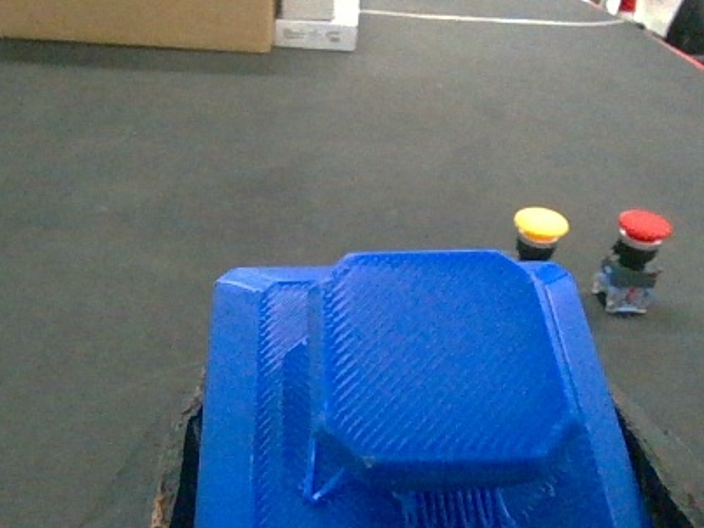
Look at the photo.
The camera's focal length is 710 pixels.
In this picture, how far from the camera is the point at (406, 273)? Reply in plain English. The distance from the camera to the point at (406, 273) is 8 centimeters.
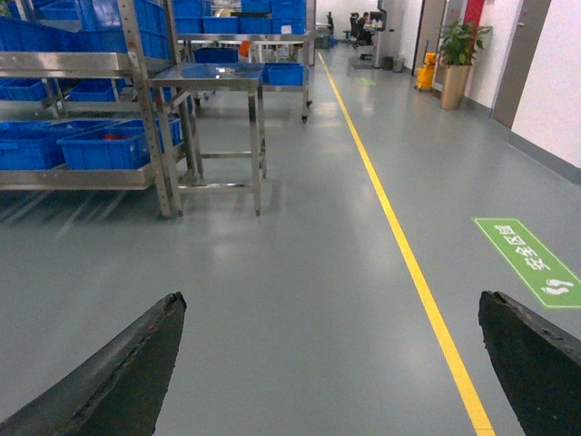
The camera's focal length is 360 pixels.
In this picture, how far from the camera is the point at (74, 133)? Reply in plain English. The distance from the camera to the point at (74, 133) is 212 centimeters.
